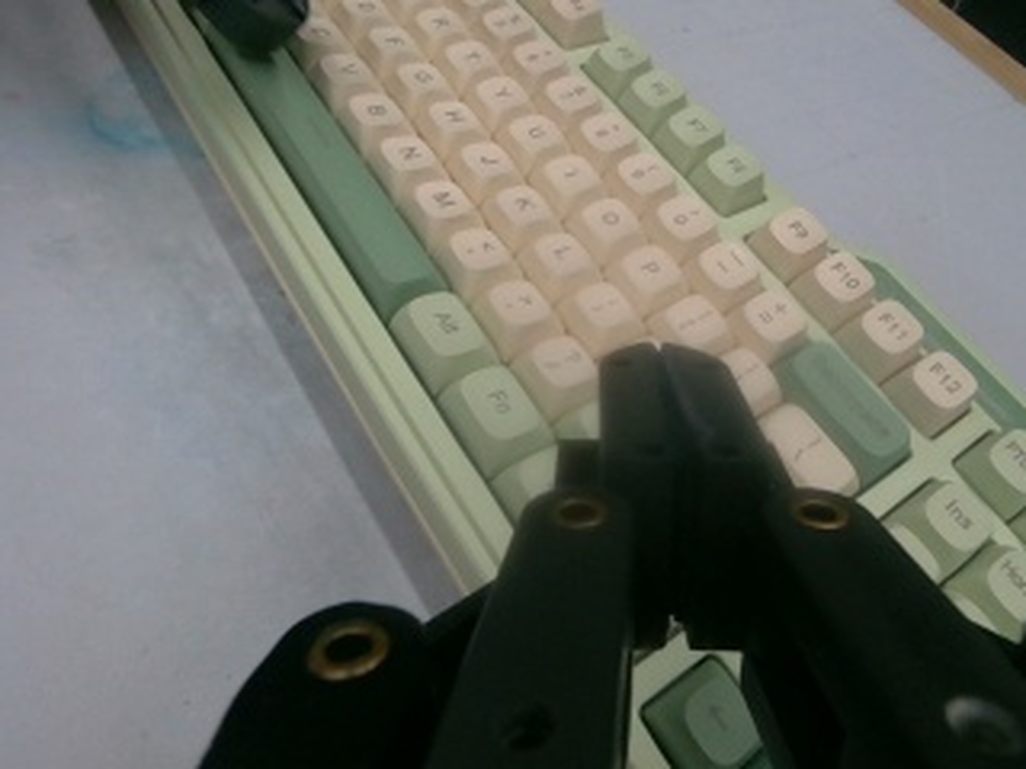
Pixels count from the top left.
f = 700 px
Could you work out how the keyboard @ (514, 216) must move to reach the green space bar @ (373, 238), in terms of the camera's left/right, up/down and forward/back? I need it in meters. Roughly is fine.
0.03 m to the left, then 0.01 m down, then 0.01 m back
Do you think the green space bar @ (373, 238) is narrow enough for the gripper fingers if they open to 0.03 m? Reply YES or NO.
YES
